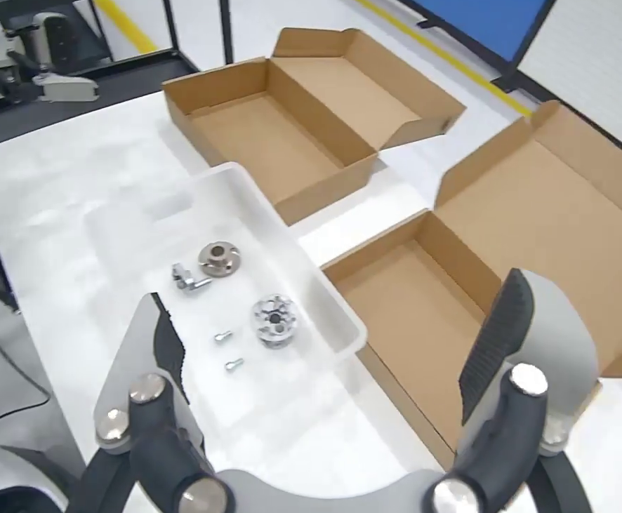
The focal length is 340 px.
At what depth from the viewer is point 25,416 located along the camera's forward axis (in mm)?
841

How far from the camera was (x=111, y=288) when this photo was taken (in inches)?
17.27

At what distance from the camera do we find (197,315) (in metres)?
0.433

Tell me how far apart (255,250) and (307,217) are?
0.313 feet

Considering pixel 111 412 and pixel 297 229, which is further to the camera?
pixel 297 229

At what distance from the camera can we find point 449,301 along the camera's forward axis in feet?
1.517

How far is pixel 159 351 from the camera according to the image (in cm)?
10.0

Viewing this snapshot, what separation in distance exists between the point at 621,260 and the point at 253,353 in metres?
0.487

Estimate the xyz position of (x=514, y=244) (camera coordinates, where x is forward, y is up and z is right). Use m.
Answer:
(0.429, 0.013, 0.273)

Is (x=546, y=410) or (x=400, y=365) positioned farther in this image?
(x=400, y=365)

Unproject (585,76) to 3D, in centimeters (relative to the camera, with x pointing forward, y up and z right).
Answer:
(143.4, 86.8, 131.6)

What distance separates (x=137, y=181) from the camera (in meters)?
0.530

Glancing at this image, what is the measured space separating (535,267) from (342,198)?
29.7 cm

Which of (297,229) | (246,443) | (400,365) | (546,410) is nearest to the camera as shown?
(546,410)

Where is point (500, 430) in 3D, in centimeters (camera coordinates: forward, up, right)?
(6.6, -3.6, 3.9)

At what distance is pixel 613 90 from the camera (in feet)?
4.495

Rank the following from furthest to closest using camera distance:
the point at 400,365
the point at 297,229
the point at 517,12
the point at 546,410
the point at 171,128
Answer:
the point at 517,12 > the point at 171,128 > the point at 297,229 > the point at 400,365 > the point at 546,410

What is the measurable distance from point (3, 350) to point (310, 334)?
941mm

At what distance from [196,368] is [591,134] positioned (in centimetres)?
61.6

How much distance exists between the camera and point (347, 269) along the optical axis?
0.455 metres

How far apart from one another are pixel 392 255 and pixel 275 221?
18.3 cm

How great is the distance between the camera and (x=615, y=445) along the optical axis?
1.242 feet

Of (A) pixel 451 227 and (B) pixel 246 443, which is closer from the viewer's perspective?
(B) pixel 246 443
